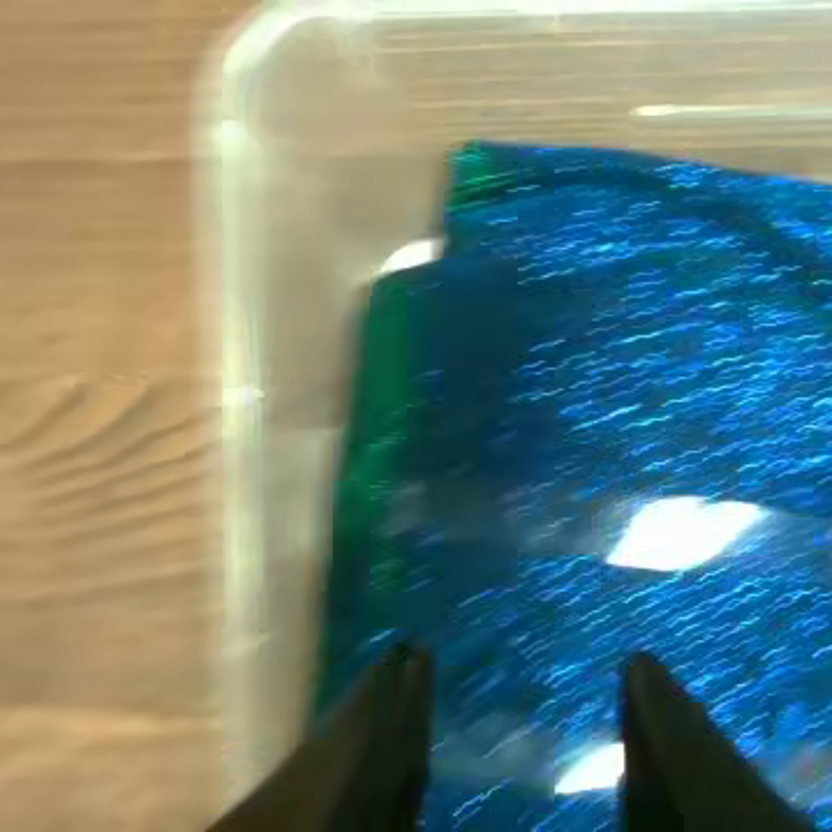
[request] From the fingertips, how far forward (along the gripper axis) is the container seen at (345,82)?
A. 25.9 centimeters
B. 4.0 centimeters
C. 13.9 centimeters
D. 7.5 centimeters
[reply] A.
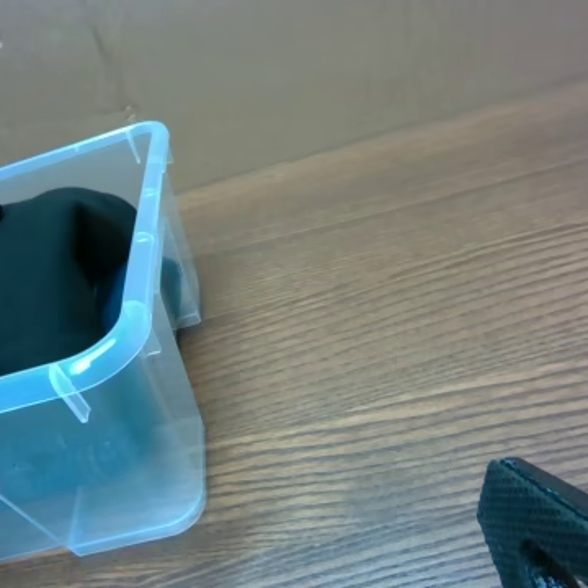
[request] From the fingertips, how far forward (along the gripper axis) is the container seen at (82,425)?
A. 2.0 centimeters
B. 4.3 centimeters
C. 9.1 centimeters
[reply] C.
